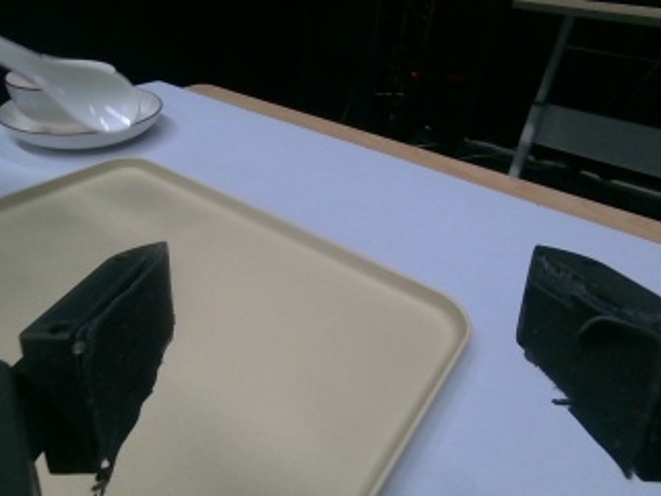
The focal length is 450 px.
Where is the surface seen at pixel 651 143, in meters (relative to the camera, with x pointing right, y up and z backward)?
(1.062, 0.347, -1.553)

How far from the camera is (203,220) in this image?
384 millimetres

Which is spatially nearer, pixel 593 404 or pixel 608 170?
pixel 593 404

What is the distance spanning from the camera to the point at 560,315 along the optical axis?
0.267 feet

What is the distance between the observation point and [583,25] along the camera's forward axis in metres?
1.614

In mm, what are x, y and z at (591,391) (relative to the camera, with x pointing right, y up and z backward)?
(43, -24, -77)

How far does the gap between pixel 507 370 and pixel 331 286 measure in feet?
0.415

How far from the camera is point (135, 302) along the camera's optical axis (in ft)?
0.246

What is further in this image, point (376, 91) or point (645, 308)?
point (376, 91)

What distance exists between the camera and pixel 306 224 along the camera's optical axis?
1.306ft

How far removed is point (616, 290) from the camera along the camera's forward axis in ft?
0.243

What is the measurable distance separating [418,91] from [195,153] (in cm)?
157.1

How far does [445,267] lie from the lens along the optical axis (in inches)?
14.40

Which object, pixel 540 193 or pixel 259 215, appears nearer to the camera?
pixel 259 215

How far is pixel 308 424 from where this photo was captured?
23.6 centimetres

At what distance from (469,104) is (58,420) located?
6.501 ft

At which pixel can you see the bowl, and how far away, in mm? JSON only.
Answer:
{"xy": [32, 104], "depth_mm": 448}

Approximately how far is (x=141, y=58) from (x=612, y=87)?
1603mm
